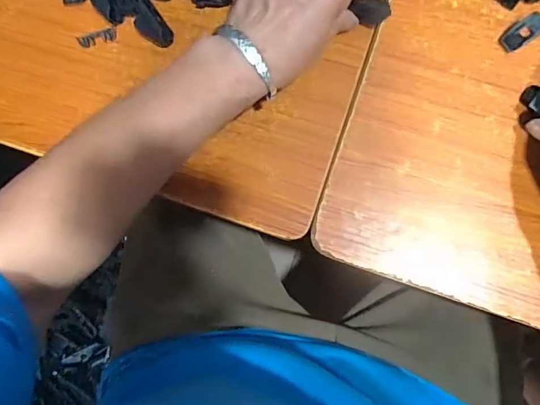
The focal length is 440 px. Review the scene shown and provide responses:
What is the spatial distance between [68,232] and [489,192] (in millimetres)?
315

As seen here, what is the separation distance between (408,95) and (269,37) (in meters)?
0.135

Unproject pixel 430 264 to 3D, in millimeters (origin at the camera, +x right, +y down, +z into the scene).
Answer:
(131, 50, 353)

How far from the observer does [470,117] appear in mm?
362

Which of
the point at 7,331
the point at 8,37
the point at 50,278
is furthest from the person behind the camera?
the point at 8,37

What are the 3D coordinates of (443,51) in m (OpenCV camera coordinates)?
(0.149, -0.130, 0.370)

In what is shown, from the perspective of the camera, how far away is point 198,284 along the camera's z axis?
0.466 metres

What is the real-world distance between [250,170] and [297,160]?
0.041 metres

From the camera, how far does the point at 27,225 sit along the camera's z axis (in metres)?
0.263

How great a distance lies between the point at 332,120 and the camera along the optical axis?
0.371 metres

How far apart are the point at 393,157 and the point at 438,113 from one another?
55 mm

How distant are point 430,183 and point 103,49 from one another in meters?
0.316

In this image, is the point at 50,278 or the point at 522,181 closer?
the point at 50,278

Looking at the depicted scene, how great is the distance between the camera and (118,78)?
394 mm

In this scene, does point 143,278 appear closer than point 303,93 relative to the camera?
No

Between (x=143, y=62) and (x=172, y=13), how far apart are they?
2.11 inches

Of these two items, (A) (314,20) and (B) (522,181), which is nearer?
(A) (314,20)

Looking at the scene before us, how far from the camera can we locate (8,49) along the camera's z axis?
1.367ft

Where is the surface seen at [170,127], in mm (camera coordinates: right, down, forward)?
(-67, -50, 294)

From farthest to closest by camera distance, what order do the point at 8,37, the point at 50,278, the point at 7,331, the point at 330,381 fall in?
the point at 8,37 > the point at 330,381 > the point at 50,278 > the point at 7,331

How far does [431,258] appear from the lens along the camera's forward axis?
1.160 feet

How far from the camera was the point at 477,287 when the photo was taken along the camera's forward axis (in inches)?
13.70

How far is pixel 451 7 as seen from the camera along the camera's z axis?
374mm
